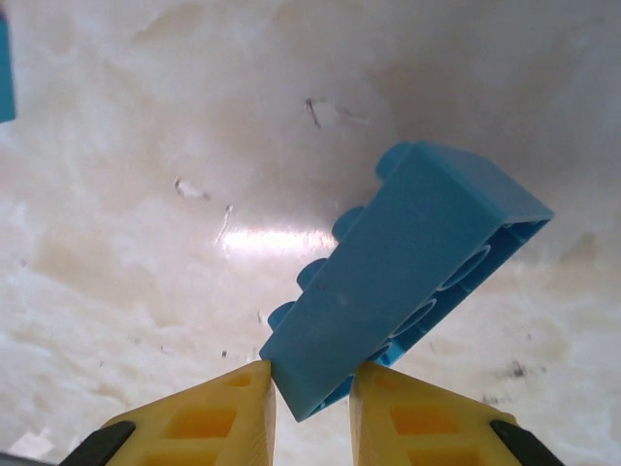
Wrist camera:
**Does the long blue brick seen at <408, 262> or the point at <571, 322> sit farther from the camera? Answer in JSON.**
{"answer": "point at <571, 322>"}

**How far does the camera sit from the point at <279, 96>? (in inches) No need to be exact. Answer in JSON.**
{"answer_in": 4}

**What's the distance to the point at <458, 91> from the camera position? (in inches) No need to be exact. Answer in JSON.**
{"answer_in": 4}

